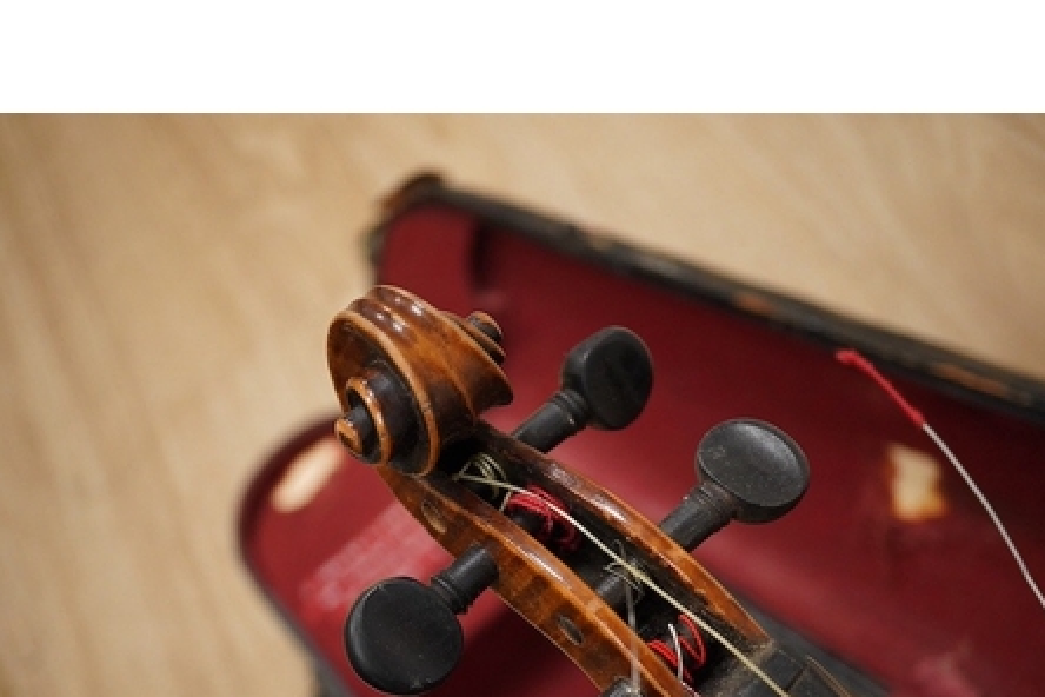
Operator: Please work out how wide the peg head at 403,636 is.
Robot: About 0.9 in, judging by the image.
Operator: How wide must the gripper open to fit around the scroll volute?
Robot: Just about 1.5 in.
Operator: How much jaw opening does the tuning peg at 730,488 require?
Robot: Around 0.8 in across.
